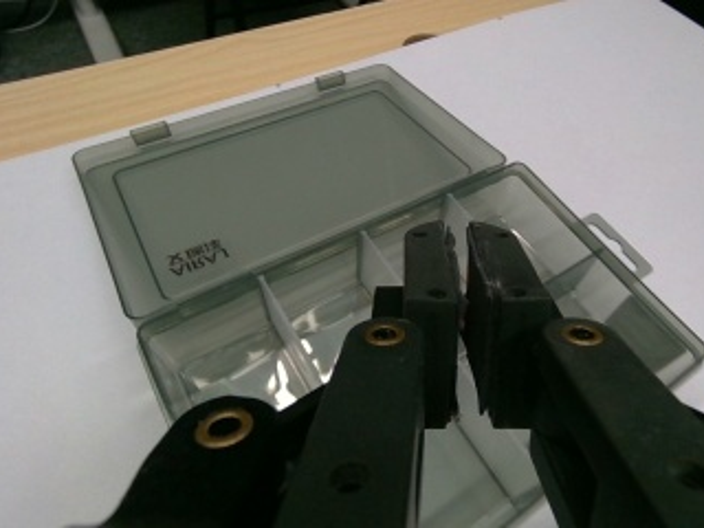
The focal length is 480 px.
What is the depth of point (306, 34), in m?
0.387
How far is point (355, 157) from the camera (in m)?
0.285
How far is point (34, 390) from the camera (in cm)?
19.6
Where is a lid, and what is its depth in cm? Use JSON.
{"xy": [227, 188], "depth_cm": 26.0}
